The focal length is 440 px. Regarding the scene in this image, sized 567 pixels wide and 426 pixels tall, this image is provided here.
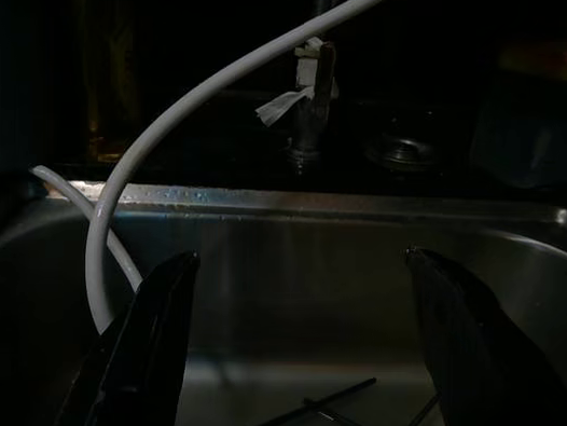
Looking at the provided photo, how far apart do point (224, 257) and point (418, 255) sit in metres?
0.326

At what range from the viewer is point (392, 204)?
42.8 centimetres

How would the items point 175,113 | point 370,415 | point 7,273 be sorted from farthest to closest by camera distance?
point 370,415, point 7,273, point 175,113

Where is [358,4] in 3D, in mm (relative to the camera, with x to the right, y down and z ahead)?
(50, -139, 285)

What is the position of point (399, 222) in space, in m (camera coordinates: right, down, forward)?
(0.111, 0.009, 0.418)

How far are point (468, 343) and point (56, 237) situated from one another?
365 millimetres

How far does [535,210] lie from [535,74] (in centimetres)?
13.5

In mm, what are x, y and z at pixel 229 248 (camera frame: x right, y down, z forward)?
(-52, 34, 413)

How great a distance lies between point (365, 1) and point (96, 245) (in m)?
0.231

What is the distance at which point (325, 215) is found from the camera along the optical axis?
414mm

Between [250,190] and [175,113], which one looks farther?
[250,190]

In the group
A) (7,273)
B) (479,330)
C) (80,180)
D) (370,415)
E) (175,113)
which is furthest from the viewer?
(370,415)

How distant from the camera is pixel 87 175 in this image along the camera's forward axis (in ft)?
1.305

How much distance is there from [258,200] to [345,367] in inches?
8.70

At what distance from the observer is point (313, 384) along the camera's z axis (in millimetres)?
478

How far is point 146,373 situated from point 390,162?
0.413 m

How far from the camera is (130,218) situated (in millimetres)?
386

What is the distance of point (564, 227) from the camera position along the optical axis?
440mm

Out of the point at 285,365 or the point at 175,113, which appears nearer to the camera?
the point at 175,113

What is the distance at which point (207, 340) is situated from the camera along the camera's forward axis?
1.521 feet

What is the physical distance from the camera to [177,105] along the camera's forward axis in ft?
0.917

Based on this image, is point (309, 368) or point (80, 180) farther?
point (309, 368)

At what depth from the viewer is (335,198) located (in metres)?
0.422
